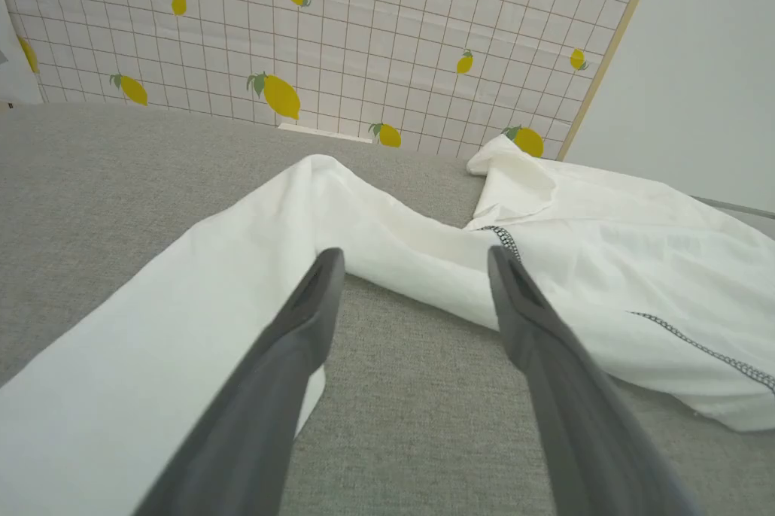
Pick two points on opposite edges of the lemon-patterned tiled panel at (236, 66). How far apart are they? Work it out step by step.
Physical size ≈ 124.7 cm
Endpoints: (39, 66), (600, 66)
Size in pixels = 600 - 39 = 561 px
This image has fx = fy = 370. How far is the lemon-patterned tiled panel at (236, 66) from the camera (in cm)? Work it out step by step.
Depth = focal length × physical size / size in pixels = 370 × 124.7 / 561 = 82.2 cm
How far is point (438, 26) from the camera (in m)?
0.742
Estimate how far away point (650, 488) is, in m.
0.049
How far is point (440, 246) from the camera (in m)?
0.226
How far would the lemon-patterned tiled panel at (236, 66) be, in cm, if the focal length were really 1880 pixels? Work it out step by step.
Depth = focal length × physical size / size in pixels = 1880 × 124.7 / 561 = 417.9 cm
